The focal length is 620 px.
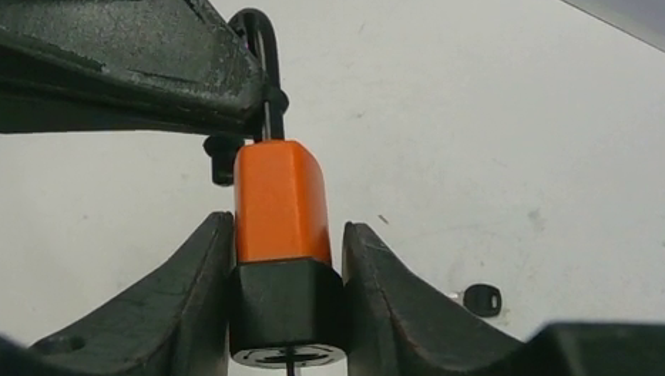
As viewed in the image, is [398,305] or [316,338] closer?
[398,305]

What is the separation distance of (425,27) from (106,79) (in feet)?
1.981

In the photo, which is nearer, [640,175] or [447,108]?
[640,175]

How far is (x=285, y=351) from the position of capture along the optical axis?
0.116 m

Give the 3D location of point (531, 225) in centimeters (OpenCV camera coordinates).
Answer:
(16.7, 3.1, 53.1)

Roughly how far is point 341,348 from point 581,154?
509 millimetres

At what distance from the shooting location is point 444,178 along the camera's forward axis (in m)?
0.566

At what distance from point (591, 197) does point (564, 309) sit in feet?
0.370

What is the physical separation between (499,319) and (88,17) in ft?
1.383

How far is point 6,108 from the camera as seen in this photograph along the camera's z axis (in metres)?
0.142

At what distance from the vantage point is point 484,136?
1.940ft

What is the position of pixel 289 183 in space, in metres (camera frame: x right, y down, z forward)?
(-0.009, -0.001, 0.128)

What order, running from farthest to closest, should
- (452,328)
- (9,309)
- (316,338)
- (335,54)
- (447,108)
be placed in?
1. (335,54)
2. (447,108)
3. (9,309)
4. (316,338)
5. (452,328)

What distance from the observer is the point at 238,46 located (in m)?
0.133

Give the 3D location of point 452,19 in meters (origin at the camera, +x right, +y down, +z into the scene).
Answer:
(0.134, -0.190, 0.693)

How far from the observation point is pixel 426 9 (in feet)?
2.320

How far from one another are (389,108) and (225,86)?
50.0cm

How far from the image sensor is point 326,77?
652mm

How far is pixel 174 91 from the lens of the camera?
0.126 meters

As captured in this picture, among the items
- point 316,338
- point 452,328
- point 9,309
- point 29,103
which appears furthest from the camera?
point 9,309

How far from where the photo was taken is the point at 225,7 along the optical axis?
2.394 feet

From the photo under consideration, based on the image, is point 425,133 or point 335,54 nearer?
point 425,133

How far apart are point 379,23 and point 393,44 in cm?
4.0
